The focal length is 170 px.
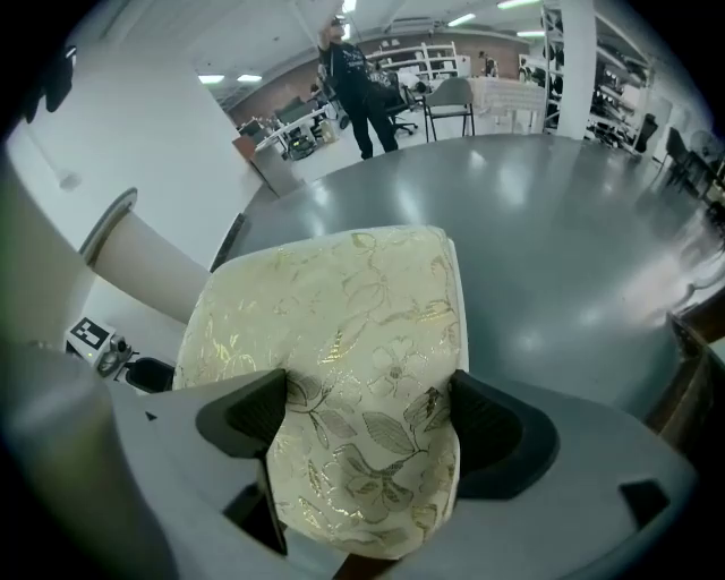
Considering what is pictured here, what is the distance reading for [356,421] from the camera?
0.08m

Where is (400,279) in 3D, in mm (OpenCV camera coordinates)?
(25, -7, 111)

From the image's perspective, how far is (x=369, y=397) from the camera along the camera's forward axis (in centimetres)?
8.4

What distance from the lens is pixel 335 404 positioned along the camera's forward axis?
0.09 m

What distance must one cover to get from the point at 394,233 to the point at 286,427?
0.16 metres

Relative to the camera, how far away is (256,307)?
134 mm

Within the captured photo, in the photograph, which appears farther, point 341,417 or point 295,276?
point 295,276

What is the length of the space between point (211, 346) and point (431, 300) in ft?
0.66

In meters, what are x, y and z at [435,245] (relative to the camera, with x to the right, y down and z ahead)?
(0.054, -0.034, 0.120)

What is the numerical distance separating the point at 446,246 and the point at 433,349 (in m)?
0.08

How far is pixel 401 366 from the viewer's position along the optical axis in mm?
88

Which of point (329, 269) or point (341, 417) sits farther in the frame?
point (329, 269)

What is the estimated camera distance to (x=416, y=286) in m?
0.11

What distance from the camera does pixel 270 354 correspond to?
110 millimetres

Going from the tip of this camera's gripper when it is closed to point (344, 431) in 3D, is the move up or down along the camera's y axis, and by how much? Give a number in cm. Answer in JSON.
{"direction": "down", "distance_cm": 2.4}

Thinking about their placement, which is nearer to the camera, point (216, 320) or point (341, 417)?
point (341, 417)

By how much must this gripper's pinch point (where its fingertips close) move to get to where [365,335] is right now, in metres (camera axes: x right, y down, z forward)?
(0.008, -0.026, -0.007)

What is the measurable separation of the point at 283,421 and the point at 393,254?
134 millimetres

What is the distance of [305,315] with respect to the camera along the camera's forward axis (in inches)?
4.56

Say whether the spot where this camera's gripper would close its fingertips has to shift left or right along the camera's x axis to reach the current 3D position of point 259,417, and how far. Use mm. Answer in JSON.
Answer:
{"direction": "left", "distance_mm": 34}

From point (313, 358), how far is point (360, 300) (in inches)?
1.87

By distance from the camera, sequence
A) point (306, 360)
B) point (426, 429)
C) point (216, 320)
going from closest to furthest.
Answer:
point (426, 429)
point (306, 360)
point (216, 320)

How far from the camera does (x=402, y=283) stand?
4.30 inches

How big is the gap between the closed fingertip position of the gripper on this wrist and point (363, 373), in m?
0.02

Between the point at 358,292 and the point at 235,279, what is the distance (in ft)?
0.49

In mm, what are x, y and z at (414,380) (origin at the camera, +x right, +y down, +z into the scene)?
(27, 48, 84)

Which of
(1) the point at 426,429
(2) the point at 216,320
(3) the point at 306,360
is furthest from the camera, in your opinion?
(2) the point at 216,320
